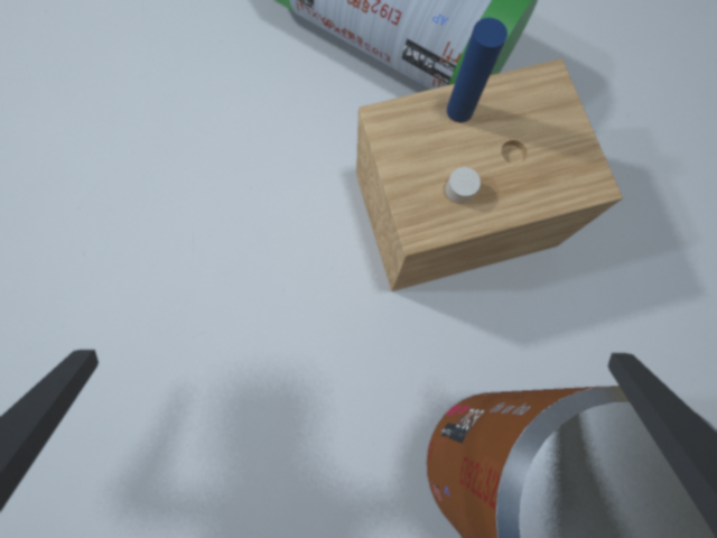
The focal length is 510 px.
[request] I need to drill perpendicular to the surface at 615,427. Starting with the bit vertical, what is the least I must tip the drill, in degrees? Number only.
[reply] 0
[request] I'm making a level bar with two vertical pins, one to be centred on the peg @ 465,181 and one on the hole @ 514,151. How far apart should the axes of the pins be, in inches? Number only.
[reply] 1
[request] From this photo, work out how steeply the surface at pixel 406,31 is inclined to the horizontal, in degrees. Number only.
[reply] 61
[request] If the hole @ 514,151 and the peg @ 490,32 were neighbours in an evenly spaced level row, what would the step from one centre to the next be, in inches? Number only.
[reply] 1
